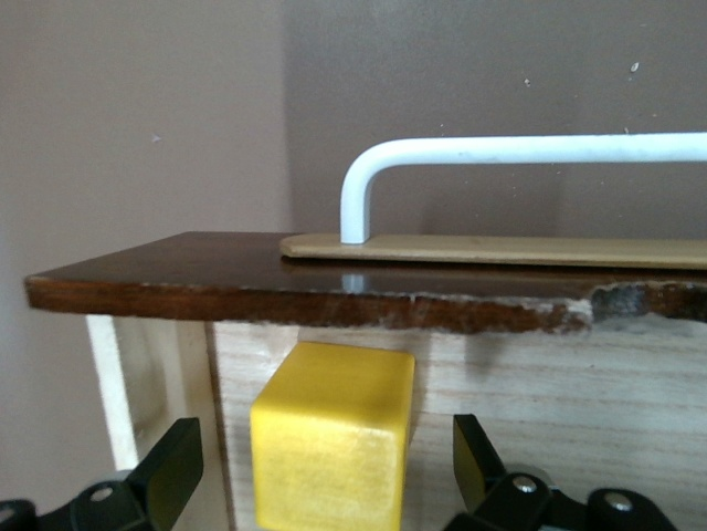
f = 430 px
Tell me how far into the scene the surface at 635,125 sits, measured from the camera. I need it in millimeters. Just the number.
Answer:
229
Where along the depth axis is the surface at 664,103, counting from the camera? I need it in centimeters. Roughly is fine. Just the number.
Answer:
22
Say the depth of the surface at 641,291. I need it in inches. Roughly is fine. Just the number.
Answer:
4
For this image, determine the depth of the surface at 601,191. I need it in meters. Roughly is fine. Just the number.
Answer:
0.24
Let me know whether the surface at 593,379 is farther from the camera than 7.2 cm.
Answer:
Yes
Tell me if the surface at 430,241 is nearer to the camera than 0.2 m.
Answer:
Yes
